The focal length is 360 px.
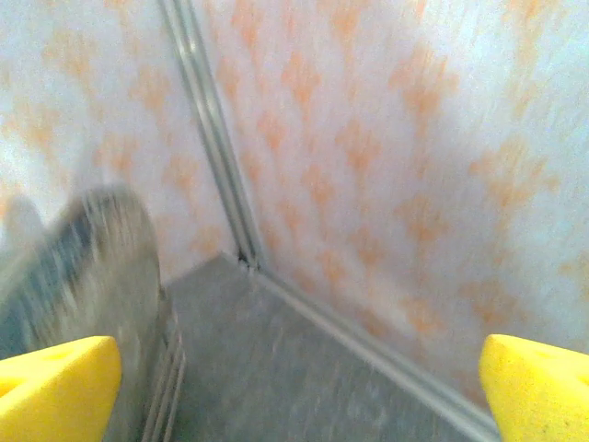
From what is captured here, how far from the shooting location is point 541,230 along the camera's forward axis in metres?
0.25

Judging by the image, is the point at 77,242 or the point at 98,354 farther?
the point at 77,242

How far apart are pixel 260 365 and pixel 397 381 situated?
152mm

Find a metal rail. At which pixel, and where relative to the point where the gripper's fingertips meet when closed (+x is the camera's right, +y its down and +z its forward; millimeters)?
[368, 345], offset (88, 124, 355)

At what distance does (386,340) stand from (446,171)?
0.27 meters

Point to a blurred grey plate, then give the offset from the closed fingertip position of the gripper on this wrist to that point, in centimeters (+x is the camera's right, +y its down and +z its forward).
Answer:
[87, 267], offset (-11.0, -0.9, 9.3)

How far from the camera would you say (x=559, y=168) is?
0.23 meters

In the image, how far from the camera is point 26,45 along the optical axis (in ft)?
1.28

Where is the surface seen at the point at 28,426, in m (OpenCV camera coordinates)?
(-0.048, 0.037, 0.064)

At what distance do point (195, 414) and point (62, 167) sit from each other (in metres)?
0.34

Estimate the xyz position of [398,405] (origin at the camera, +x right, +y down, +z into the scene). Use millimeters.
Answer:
(97, 182, 348)

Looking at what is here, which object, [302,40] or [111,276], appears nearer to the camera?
[111,276]

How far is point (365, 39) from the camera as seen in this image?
0.29 meters

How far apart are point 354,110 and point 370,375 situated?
10.72 inches

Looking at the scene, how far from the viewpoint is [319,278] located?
532 mm

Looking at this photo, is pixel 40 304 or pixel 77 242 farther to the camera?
pixel 77 242

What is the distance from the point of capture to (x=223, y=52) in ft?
1.47

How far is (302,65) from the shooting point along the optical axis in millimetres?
356

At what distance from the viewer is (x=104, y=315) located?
0.20 m
